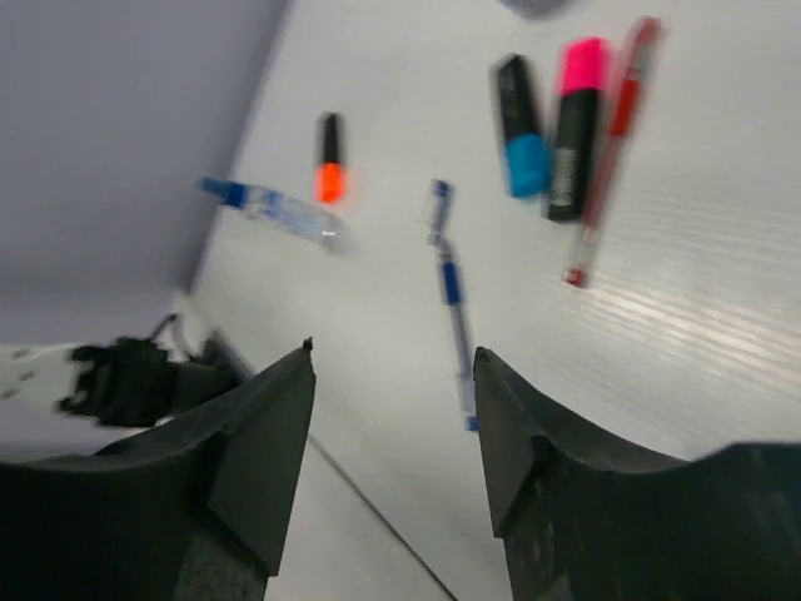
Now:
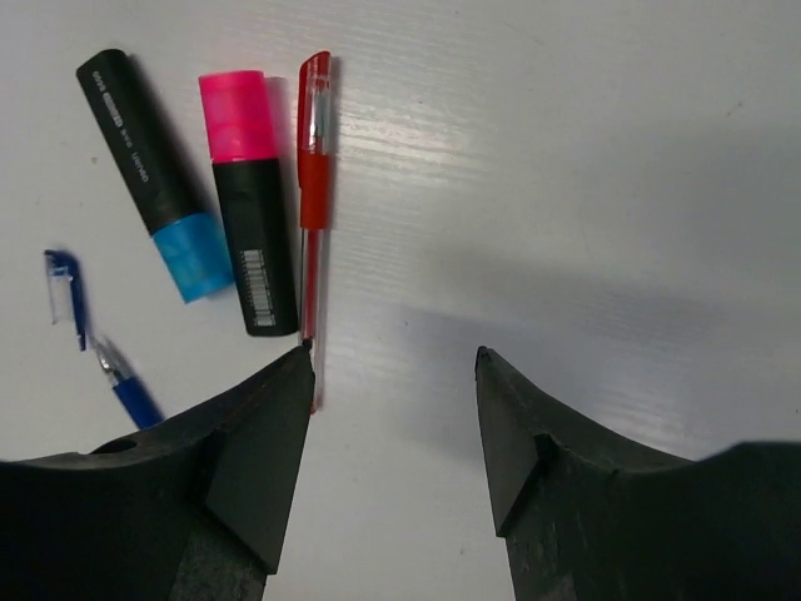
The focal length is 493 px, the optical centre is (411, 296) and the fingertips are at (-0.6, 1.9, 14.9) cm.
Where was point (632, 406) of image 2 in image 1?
out of view
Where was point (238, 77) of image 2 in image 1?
[586, 41]
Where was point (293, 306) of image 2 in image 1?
[585, 193]
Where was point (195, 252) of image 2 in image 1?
[526, 154]
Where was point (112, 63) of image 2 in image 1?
[511, 60]
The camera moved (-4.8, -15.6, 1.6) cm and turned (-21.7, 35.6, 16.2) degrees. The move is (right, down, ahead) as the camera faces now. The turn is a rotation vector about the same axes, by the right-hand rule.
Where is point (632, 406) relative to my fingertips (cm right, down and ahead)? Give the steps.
Match in image 1: out of view, so can't triangulate
Depth ≈ 19.4 cm
Right of the camera = (x − centre x) × depth ÷ focal length = (632 − 411) × 19.4 ÷ 493 = 8.7 cm
Down from the camera = (y − centre y) × depth ÷ focal length = (406 − 296) × 19.4 ÷ 493 = 4.3 cm
From the fingertips = (right, down, depth) − fingertips = (8.7, 4.3, 19.4) − (-0.6, 1.9, 14.9) = (9.3, 2.4, 4.5) cm
Between the fingers? no
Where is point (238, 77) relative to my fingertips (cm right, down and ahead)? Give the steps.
Match in image 1: (586, 41)
Lens distortion: small
Corrected for the turn = (586, 41) rotated by (21.7, -35.6, -16.2) degrees = (127, -295)
Shift in y = -295 − 77 = -372 px
Pixels from centre = -295 − 296 = -591 px
Depth = (focal length × move down − pixels from centre × move ahead) ÷ shift = (493 × (-15.6) − (-591) × 1.6) ÷ (-372) = (-7690.8 − (-945.6)) ÷ (-372) = -6745.2 ÷ (-372) = 18.1 cm
Right of the camera ≈ -6.4 cm
Down from the camera ≈ -8.2 cm
From the fingertips = (right, down, depth) − fingertips = (-6.4, -8.2, 18.1) − (-0.6, 1.9, 14.9) = (-5.8, -10.1, 3.2) cm
Between the fingers? no
